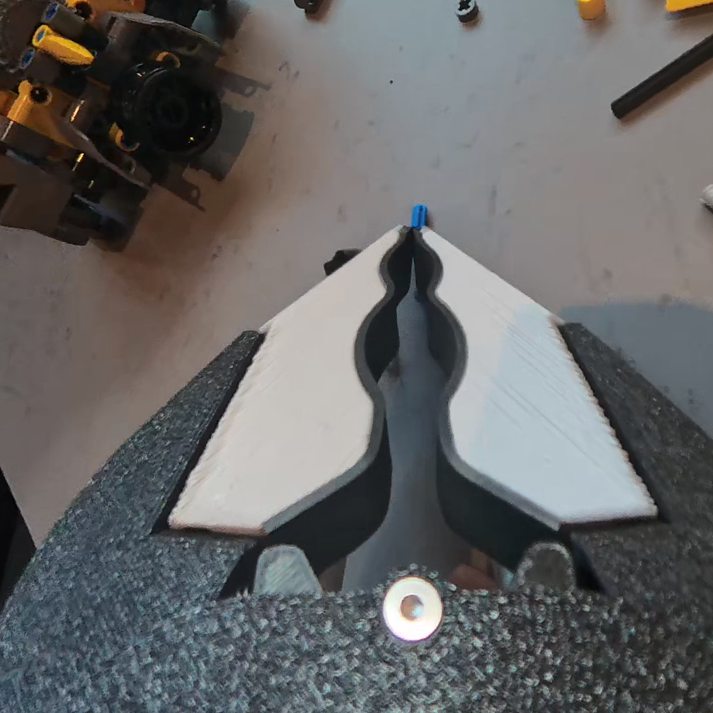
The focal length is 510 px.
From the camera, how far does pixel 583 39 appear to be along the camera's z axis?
13.1cm

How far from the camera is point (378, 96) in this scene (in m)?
0.167

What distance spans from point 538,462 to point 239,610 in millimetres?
41

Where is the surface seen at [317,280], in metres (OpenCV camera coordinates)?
(-0.012, -0.028, 0.173)

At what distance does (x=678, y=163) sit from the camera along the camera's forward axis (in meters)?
0.116

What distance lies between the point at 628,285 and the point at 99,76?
0.172 meters

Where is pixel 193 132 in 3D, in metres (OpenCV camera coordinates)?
(-0.059, -0.084, 0.184)

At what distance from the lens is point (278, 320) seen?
0.330 ft

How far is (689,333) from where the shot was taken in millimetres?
114

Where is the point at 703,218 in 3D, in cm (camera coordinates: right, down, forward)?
(8.6, -3.5, 11.3)

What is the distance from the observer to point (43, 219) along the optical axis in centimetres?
19.4

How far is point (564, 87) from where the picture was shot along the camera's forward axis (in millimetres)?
133

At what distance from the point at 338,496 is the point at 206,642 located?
0.071 ft

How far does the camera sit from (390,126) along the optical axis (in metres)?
0.163

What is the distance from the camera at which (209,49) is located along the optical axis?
171 mm
